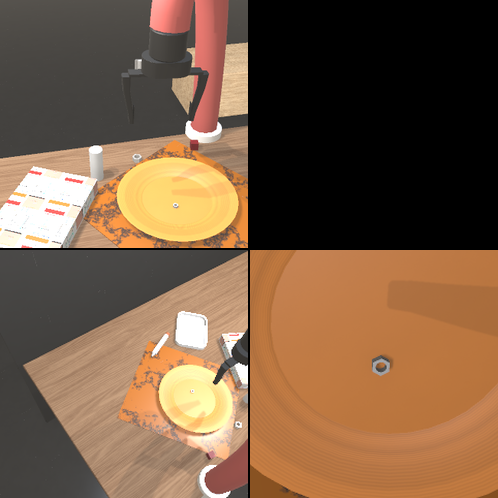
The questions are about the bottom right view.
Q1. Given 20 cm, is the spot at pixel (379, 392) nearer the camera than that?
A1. No.

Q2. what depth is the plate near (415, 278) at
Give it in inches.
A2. Roughly 9.9 in.

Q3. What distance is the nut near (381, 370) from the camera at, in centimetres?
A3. Roughly 27.1 cm.

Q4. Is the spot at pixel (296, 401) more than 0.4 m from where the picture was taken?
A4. No.

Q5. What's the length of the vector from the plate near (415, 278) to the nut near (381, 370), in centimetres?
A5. Roughly 5.6 cm.

